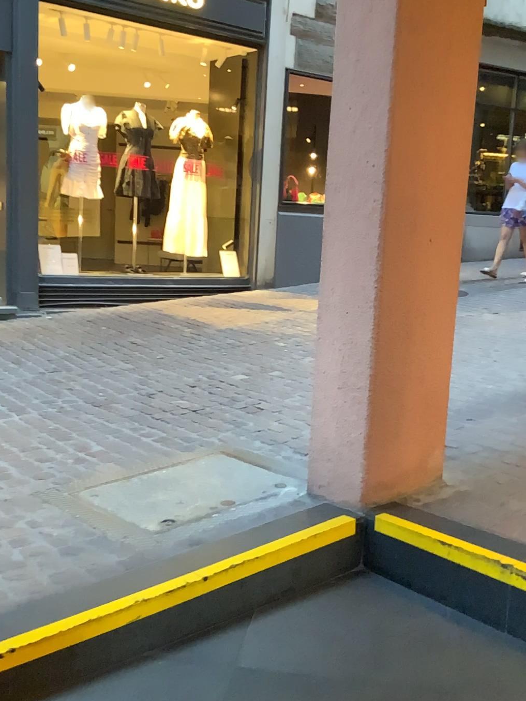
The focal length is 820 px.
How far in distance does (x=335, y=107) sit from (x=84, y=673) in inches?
77.9

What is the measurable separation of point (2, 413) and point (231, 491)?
163cm

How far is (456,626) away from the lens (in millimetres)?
2516

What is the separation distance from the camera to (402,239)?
2862 mm

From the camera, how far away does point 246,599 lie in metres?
2.55

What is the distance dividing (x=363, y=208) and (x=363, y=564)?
1.25 metres

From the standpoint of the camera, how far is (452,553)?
8.60 feet

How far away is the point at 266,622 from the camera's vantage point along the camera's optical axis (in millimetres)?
2494

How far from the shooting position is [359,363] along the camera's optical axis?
293 cm

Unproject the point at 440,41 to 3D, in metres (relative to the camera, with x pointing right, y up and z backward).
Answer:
(0.61, 1.06, -2.81)

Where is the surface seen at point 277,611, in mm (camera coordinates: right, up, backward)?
(47, -816, -2570)

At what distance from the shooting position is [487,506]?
294cm

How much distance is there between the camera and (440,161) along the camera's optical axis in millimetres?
2936

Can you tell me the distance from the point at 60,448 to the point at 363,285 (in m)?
1.59

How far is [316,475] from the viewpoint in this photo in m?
3.03

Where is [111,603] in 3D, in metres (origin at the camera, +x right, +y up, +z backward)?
(-0.41, -0.69, -2.24)
